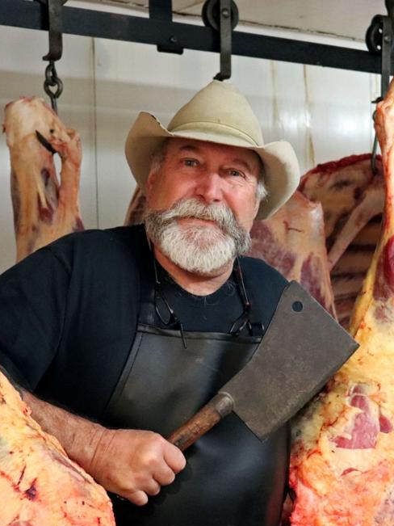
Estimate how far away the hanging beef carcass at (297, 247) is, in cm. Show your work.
Opposite edges: (296, 191), (335, 317)
Physical size ≈ 39.4 cm
Size in pixels = √((335 - 296)² + (317 - 191)²) = 132 px
Focal length ≈ 1040 px
Distance from the camera = focal length × physical size / size in pixels = 1040 × 39.4 / 132 = 310.4 cm
